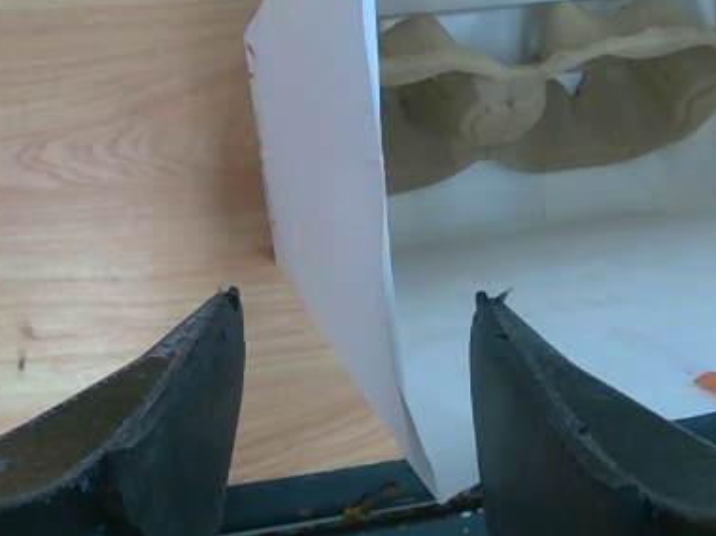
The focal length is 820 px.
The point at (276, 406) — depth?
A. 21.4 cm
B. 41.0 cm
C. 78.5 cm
B
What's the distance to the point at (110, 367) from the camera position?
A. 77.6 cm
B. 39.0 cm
B
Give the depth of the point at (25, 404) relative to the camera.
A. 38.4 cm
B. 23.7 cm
A
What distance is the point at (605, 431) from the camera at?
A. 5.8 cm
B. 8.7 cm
B
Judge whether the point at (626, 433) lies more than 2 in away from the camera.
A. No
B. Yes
B
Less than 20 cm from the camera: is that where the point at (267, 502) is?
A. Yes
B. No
B
